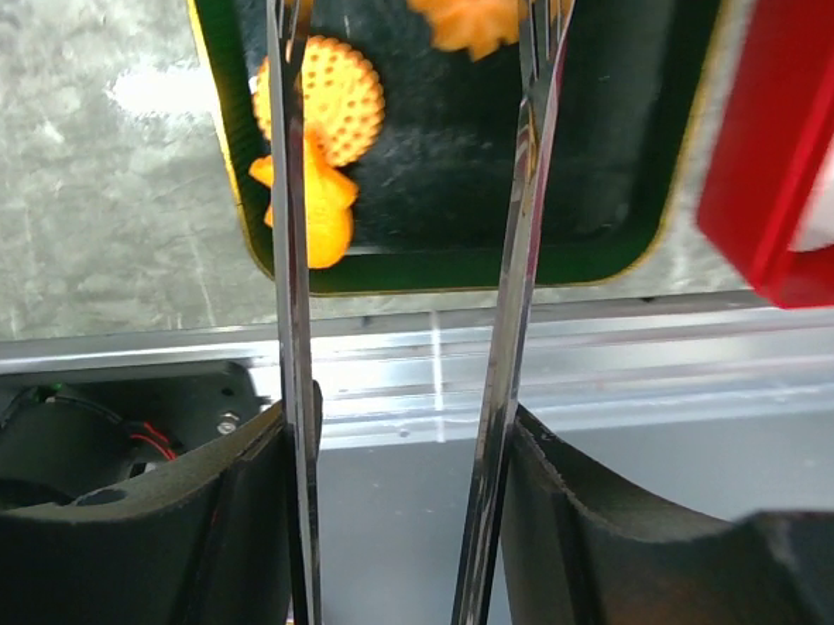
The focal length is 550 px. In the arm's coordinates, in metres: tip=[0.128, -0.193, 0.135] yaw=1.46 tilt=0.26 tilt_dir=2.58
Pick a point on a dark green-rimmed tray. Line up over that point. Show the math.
Dark green-rimmed tray: at (433, 177)
Going straight down, the gripper lands at: (385, 208)
Error right in the picture ~ 0.022 m
Error up in the picture ~ 0.013 m
Picture right, in the arm's axes = (cos(yaw), sin(yaw)) = (cos(1.46), sin(1.46)) = (0.111, 0.994)
Picture up, in the arm's axes = (-sin(yaw), cos(yaw)) = (-0.994, 0.111)
Move = error right * picture right + error up * picture up = 0.022 * (0.111, 0.994) + 0.013 * (-0.994, 0.111) = (-0.010, 0.023) m
New position = tip + move = (0.128, -0.193) + (-0.010, 0.023) = (0.118, -0.170) m
Length of the move = sqrt((-0.010)**2 + 0.023**2) = 0.025 m
Lined up before the move (within 0.02 m)? 0.025 >= 0.02, so no
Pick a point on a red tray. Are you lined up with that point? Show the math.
Red tray: at (810, 43)
Going straight down, the gripper lands at: (385, 208)
Error right in the picture ~ 0.143 m
Error up in the picture ~ 0.072 m
Picture right, in the arm's axes = (cos(yaw), sin(yaw)) = (cos(1.46), sin(1.46)) = (0.111, 0.994)
Picture up, in the arm's axes = (-sin(yaw), cos(yaw)) = (-0.994, 0.111)
Move = error right * picture right + error up * picture up = 0.143 * (0.111, 0.994) + 0.072 * (-0.994, 0.111) = (-0.056, 0.150) m
New position = tip + move = (0.128, -0.193) + (-0.056, 0.150) = (0.072, -0.043) m
Length of the move = sqrt((-0.056)**2 + 0.150**2) = 0.160 m
Lined up (within 0.02 m)? 0.160 >= 0.02, so no
